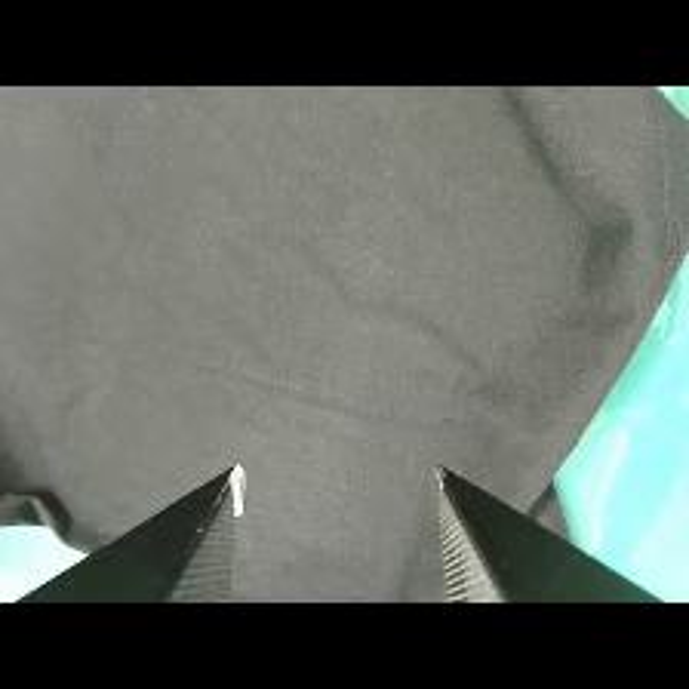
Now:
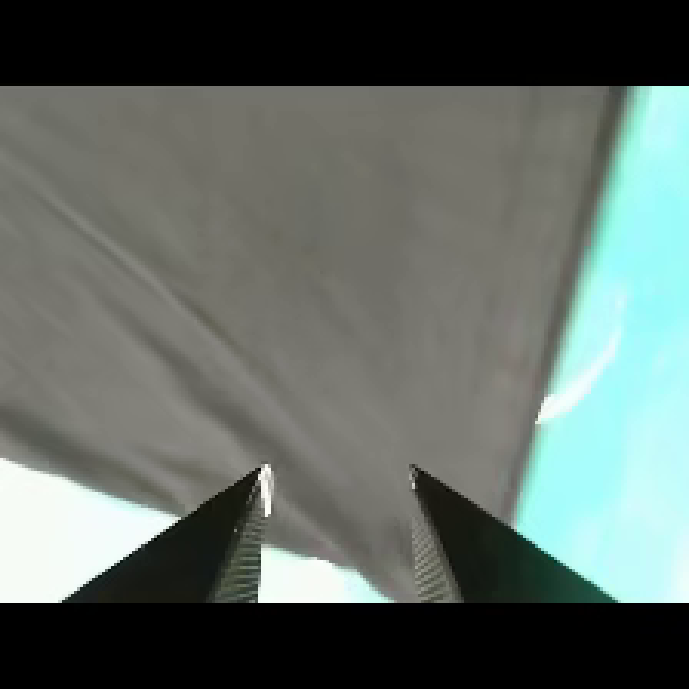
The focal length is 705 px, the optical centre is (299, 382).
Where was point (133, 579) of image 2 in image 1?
on the gripper
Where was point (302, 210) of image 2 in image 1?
[462, 397]
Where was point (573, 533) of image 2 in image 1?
out of view
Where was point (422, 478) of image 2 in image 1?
on the gripper
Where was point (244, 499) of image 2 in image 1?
on the gripper
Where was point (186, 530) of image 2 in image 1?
on the gripper
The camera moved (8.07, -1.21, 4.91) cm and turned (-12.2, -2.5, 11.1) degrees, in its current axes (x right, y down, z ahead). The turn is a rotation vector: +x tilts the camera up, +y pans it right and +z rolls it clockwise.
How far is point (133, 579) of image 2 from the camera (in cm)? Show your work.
Same point in image 1: it moves with the camera, so can't triangulate
Depth by eye ≈ 11.1 cm
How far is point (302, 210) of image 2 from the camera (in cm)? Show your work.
Same point in image 1: (462, 397)
Lens distortion: small
Without the rotation = (462, 397) rotated by (12.2, 2.5, -11.1) degrees = (484, 209)
Disparity in x = 484 − 302 = 182 px
Pixels from centre = 484 − 299 = 185 px
Depth = (focal length × move right − pixels from centre × move ahead) ÷ disparity = (705 × 8.07 − 185 × 4.91) ÷ 182 = (5689.35 − 908.35) ÷ 182 = 4781 ÷ 182 = 26.3 cm
